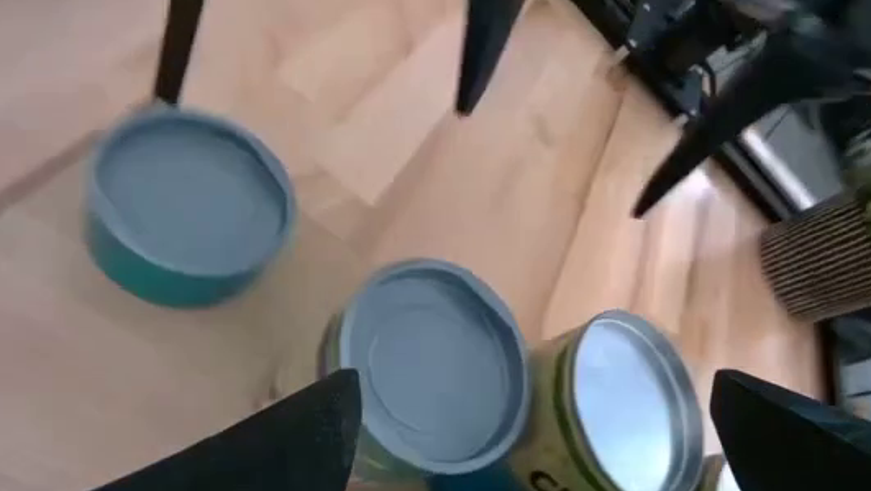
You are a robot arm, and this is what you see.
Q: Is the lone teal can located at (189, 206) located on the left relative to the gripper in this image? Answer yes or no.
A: yes
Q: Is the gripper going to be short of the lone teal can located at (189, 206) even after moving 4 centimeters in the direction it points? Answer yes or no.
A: yes
